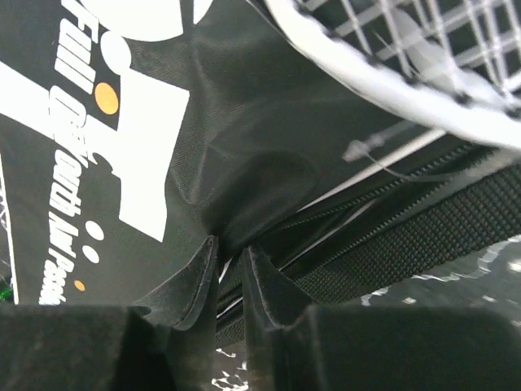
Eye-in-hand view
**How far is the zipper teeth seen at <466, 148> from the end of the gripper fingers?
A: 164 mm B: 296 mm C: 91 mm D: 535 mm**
C

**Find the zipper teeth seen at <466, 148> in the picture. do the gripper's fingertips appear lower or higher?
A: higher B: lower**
B

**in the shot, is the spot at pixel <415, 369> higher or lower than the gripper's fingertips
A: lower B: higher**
A

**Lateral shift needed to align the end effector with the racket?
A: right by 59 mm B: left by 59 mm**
A

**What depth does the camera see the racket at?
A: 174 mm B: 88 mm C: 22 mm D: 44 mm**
B

